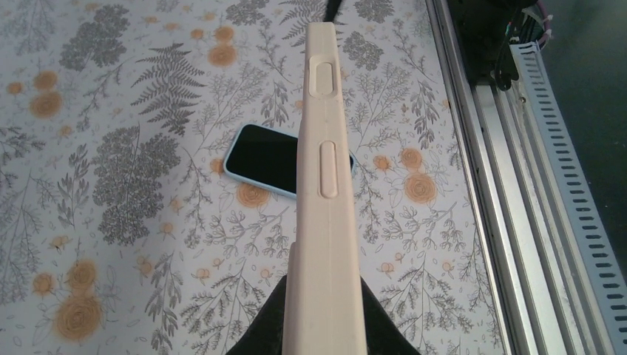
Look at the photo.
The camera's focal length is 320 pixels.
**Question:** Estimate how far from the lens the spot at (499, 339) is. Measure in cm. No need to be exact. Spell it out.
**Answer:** Thirty-three centimetres.

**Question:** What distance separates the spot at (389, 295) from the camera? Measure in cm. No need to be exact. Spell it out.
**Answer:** Thirty-five centimetres.

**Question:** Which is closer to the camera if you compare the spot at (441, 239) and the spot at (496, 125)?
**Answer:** The spot at (441, 239).

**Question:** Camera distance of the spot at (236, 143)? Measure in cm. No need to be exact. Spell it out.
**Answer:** Thirty-nine centimetres.

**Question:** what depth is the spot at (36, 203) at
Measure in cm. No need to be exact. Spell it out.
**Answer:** Thirty-seven centimetres.

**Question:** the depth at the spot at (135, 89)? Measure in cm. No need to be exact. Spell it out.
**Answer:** Forty-three centimetres.

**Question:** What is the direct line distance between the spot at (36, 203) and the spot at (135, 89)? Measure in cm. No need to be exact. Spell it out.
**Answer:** Eighteen centimetres.

